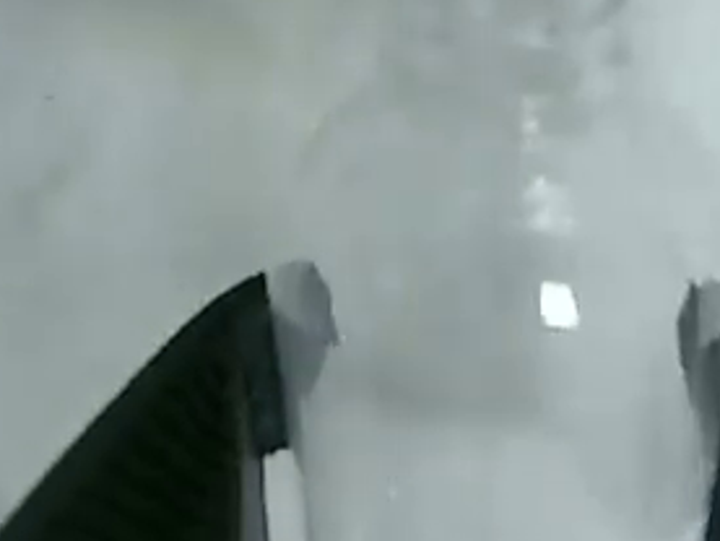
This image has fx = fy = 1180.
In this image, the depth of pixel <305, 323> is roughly thirteen centimetres.
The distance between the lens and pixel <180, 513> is ten centimetres.
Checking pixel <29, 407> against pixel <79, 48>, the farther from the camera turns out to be pixel <29, 407>.
